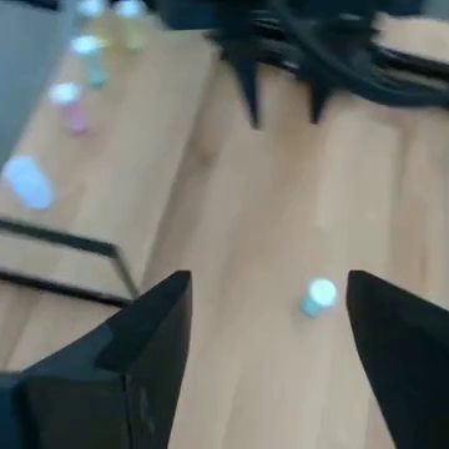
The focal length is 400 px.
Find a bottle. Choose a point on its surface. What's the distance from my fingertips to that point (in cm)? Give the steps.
Where the fingertips would meet: pixel (267, 289), depth ≈ 10.9 cm
Bottle: pixel (86, 45), depth ≈ 47.1 cm
Forward = object depth − fingertip depth = 47.1 − 10.9 = 36.2 cm
Right of the fingertips ≈ -17.8 cm
Down from the fingertips ≈ -22.6 cm
Straight-line distance = √(forward² + right² + down²) = √(36.2² + (-17.8)² + (-22.6)²) = 46.2 cm
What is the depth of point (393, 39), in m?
0.666
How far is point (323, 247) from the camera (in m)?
0.500
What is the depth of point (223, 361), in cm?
43.4
